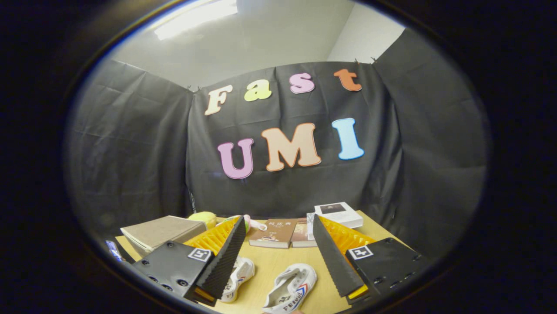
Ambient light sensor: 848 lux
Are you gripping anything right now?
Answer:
No, my gripper is open and there is nothing held between its jaws.
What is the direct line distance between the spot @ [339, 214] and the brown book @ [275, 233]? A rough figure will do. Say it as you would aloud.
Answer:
Eleven inches
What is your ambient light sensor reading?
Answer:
My ambient light sensor reads 848 lux.
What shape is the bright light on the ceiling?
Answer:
Long and rectangular
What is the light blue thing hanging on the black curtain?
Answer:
A letter I
